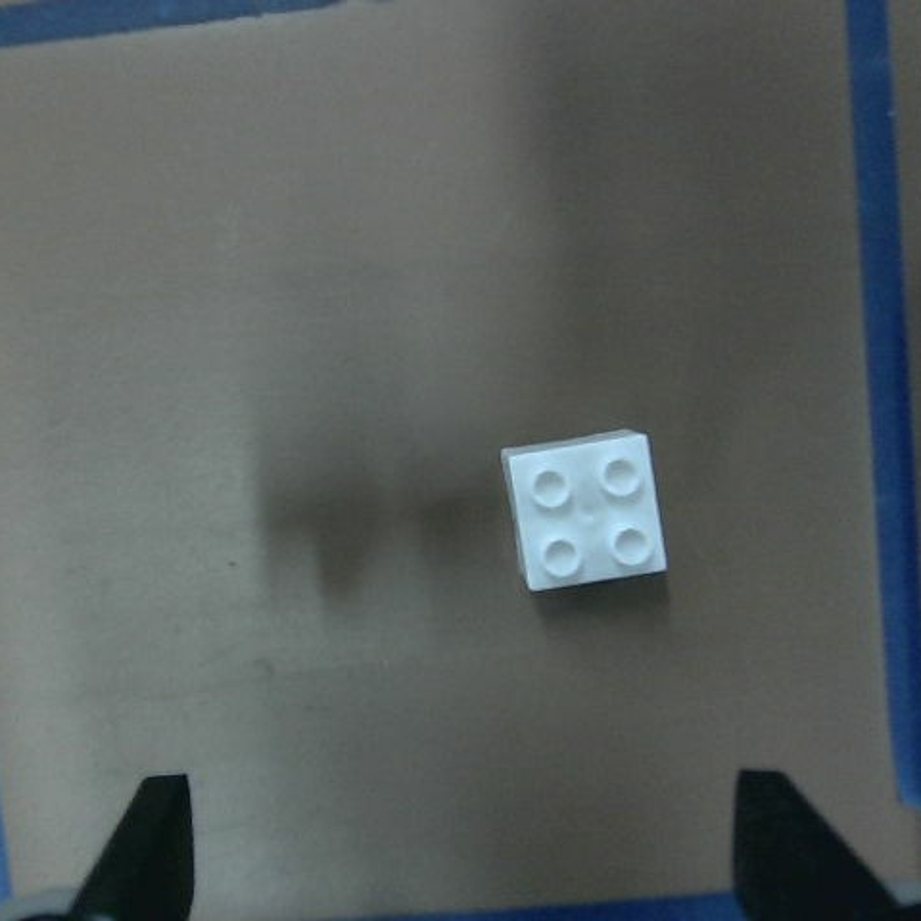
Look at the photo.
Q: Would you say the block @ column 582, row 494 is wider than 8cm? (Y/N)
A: N
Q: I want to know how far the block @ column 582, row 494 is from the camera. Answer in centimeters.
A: 19.8cm
